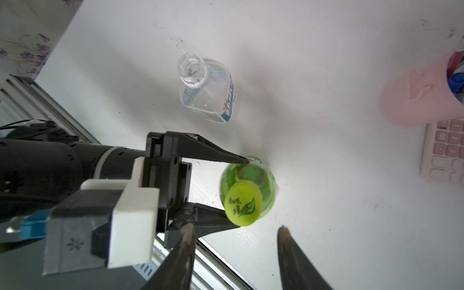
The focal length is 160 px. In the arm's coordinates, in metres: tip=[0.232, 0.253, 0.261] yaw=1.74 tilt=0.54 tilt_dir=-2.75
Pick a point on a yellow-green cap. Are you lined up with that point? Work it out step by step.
Yellow-green cap: pixel (242, 207)
Going straight down, the gripper lands at: (250, 177)
Offset right in the image: about 0.002 m
Offset up in the image: about 0.007 m, ignoring height (the point only appears below the landing spot because of the viewpoint)
Image right, in the arm's axes = (cos(yaw), sin(yaw)) = (cos(1.74), sin(1.74)) = (-0.168, 0.986)
Image up, in the arm's axes = (-sin(yaw), cos(yaw)) = (-0.986, -0.168)
Move = offset right * image right + offset up * image up = 0.002 * (-0.168, 0.986) + 0.007 * (-0.986, -0.168) = (-0.007, 0.001) m
Goal = tip + move = (0.232, 0.253) + (-0.007, 0.001) = (0.225, 0.254) m
Length of the move = sqrt((-0.007)^2 + 0.001^2) = 0.007 m
Lined up (within 0.02 m)? 0.007 < 0.02, so yes
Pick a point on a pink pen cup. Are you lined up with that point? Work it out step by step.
Pink pen cup: pixel (422, 98)
Going straight down, the gripper lands at: (250, 177)
Offset right in the image: about 0.269 m
Offset up in the image: about 0.130 m
Image right, in the arm's axes = (cos(yaw), sin(yaw)) = (cos(1.74), sin(1.74)) = (-0.168, 0.986)
Image up, in the arm's axes = (-sin(yaw), cos(yaw)) = (-0.986, -0.168)
Move = offset right * image right + offset up * image up = 0.269 * (-0.168, 0.986) + 0.130 * (-0.986, -0.168) = (-0.173, 0.243) m
Goal = tip + move = (0.232, 0.253) + (-0.173, 0.243) = (0.059, 0.496) m
Length of the move = sqrt((-0.173)^2 + 0.243^2) = 0.298 m
Lined up (within 0.02 m)? 0.298 >= 0.02, so no
